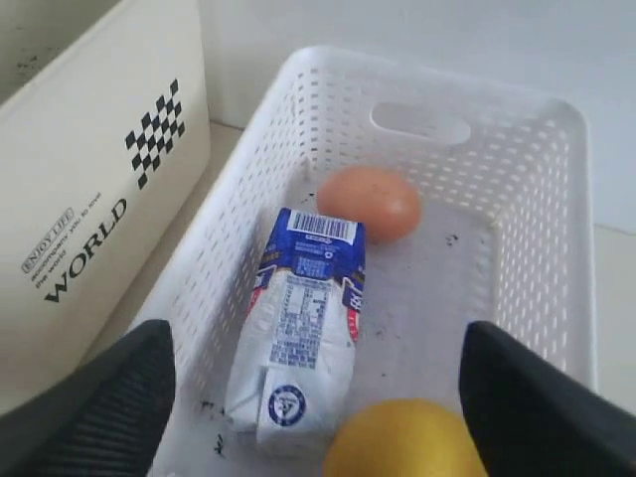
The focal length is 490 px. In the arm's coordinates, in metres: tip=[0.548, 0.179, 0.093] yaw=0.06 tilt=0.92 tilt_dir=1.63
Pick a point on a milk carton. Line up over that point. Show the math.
Milk carton: at (303, 322)
Going straight down, the gripper lands at: (315, 418)
Offset right in the image ≈ -0.005 m
Offset up in the image ≈ 0.036 m
Image right, in the arm's axes = (cos(yaw), sin(yaw)) = (cos(0.06), sin(0.06)) = (0.998, 0.060)
Image up, in the arm's axes = (-sin(yaw), cos(yaw)) = (-0.060, 0.998)
Move = offset right × image right + offset up × image up = -0.005 × (0.998, 0.060) + 0.036 × (-0.060, 0.998) = (-0.007, 0.036) m
New position = tip + move = (0.548, 0.179) + (-0.007, 0.036) = (0.541, 0.215) m
Distance to move = √((-0.007)² + 0.036²) = 0.037 m
Lined up already (within 0.02 m)? 0.037 ≥ 0.02, so no
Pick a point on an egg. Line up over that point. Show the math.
Egg: at (370, 203)
Going straight down, the gripper lands at: (315, 418)
Offset right in the image ≈ 0.030 m
Offset up in the image ≈ 0.115 m
Image right, in the arm's axes = (cos(yaw), sin(yaw)) = (cos(0.06), sin(0.06)) = (0.998, 0.060)
Image up, in the arm's axes = (-sin(yaw), cos(yaw)) = (-0.060, 0.998)
Move = offset right × image right + offset up × image up = 0.030 × (0.998, 0.060) + 0.115 × (-0.060, 0.998) = (0.023, 0.117) m
New position = tip + move = (0.548, 0.179) + (0.023, 0.117) = (0.571, 0.296) m
Distance to move = √(0.023² + 0.117²) = 0.119 m
Lined up already (within 0.02 m)? 0.119 ≥ 0.02, so no
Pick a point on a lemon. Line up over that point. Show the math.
Lemon: at (407, 442)
Going straight down, the gripper lands at: (315, 418)
Offset right in the image ≈ 0.033 m
Offset up in the image ≈ -0.008 m
Image right, in the arm's axes = (cos(yaw), sin(yaw)) = (cos(0.06), sin(0.06)) = (0.998, 0.060)
Image up, in the arm's axes = (-sin(yaw), cos(yaw)) = (-0.060, 0.998)
Move = offset right × image right + offset up × image up = 0.033 × (0.998, 0.060) + (-0.008) × (-0.060, 0.998) = (0.033, -0.006) m
New position = tip + move = (0.548, 0.179) + (0.033, -0.006) = (0.581, 0.173) m
Distance to move = √(0.033² + (-0.006)²) = 0.034 m
Lined up already (within 0.02 m)? 0.034 ≥ 0.02, so no
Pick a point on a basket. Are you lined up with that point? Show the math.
Basket: at (536, 179)
Going straight down, the gripper lands at: (315, 418)
Offset right in the image ≈ 0.113 m
Offset up in the image ≈ 0.119 m
Image right, in the arm's axes = (cos(yaw), sin(yaw)) = (cos(0.06), sin(0.06)) = (0.998, 0.060)
Image up, in the arm's axes = (-sin(yaw), cos(yaw)) = (-0.060, 0.998)
Move = offset right × image right + offset up × image up = 0.113 × (0.998, 0.060) + 0.119 × (-0.060, 0.998) = (0.106, 0.126) m
New position = tip + move = (0.548, 0.179) + (0.106, 0.126) = (0.654, 0.305) m
Distance to move = √(0.106² + 0.126²) = 0.165 m
Lined up (within 0.02 m)? 0.165 ≥ 0.02, so no
